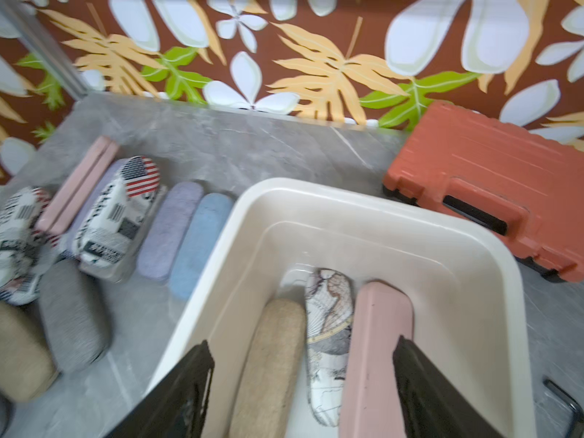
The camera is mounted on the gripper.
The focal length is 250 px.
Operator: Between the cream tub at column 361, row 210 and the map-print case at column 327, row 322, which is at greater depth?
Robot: The map-print case
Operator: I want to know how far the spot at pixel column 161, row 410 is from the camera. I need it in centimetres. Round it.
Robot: 7 cm
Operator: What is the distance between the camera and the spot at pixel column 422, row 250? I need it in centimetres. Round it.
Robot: 23 cm
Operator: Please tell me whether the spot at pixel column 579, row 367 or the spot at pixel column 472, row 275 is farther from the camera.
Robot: The spot at pixel column 579, row 367
